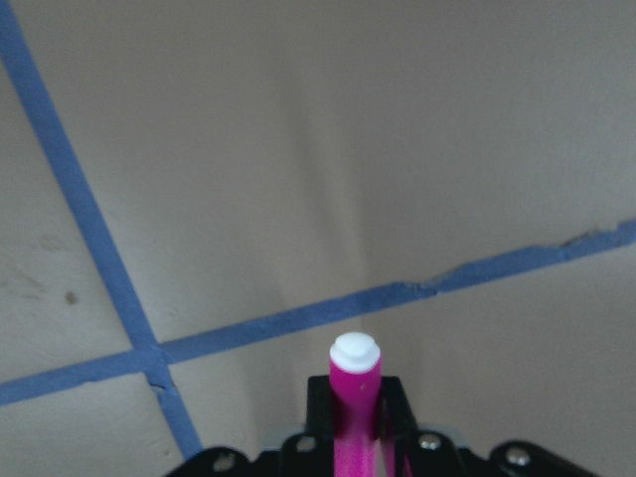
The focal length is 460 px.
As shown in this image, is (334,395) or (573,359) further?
(573,359)

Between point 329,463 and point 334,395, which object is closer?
point 329,463

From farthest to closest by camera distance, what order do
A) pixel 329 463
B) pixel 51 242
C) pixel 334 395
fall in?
pixel 51 242 > pixel 334 395 > pixel 329 463

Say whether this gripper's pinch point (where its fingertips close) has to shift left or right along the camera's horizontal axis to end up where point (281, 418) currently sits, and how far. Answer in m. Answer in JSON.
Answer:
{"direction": "left", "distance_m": 0.028}

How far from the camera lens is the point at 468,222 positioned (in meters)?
0.165

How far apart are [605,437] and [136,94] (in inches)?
9.10

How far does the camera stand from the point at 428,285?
0.172 meters

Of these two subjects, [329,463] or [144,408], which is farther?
[144,408]

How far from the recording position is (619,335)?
182 mm

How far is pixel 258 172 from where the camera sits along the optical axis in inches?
6.15

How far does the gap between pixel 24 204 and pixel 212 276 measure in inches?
2.67

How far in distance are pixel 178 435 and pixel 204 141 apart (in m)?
0.122

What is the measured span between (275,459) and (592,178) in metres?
0.139

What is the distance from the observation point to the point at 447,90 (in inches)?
5.91

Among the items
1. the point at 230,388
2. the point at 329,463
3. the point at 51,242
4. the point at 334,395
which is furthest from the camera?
the point at 230,388

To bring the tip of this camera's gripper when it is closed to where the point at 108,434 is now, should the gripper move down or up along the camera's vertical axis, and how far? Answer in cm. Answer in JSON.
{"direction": "down", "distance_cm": 2.2}

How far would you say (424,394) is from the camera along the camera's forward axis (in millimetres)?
187

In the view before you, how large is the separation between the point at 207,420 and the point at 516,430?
130mm

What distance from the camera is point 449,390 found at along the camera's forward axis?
0.187 metres

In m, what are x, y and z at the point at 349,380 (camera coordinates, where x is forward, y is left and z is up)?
(0.136, -0.007, -0.043)

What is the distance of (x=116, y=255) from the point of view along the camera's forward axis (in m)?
0.164

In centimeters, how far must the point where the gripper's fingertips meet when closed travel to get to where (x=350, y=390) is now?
2.7

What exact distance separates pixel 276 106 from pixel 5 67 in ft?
0.279

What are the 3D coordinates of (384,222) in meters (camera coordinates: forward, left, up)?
(0.163, -0.021, 0.005)

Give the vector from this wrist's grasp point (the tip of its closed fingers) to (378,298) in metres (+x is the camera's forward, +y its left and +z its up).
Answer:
(0.013, -0.010, 0.036)

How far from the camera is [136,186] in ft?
0.512

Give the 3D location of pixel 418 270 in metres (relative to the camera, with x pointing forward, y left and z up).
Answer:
(0.170, -0.035, -0.013)
